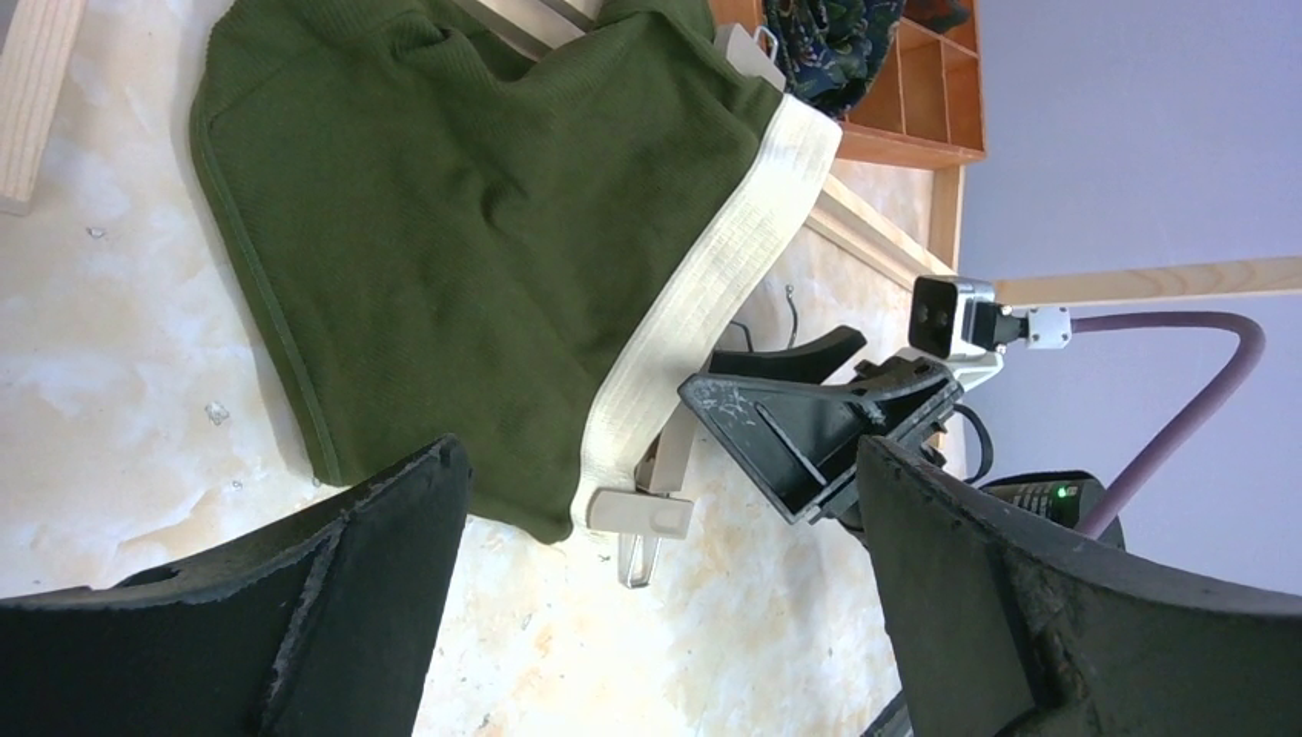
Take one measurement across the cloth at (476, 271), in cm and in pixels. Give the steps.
Real size ≈ 21.5 cm
Endpoints: (235, 271), (763, 271)
Apparent size = 763 − 235 = 528 px
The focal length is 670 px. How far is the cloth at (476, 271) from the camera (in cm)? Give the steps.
Distance from the camera = focal length × real size / apparent size = 670 × 21.5 / 528 = 27.3 cm
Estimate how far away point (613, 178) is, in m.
0.299
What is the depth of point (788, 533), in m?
0.447
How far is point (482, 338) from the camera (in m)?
0.272
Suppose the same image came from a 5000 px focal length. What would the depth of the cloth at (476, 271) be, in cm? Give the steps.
Distance from the camera = focal length × real size / apparent size = 5000 × 21.5 / 528 = 203.6 cm
